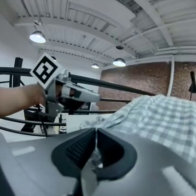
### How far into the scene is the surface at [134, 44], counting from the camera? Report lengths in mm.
~2341 millimeters.

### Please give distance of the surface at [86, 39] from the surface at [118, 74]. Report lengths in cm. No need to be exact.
~289 centimeters.

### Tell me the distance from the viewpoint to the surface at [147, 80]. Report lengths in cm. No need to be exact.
~266 centimeters.

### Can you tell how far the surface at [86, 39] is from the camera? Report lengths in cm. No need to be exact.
~275 centimeters.

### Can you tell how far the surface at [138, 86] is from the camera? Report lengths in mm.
~3091 millimeters.

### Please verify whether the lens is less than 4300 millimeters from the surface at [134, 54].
Yes.

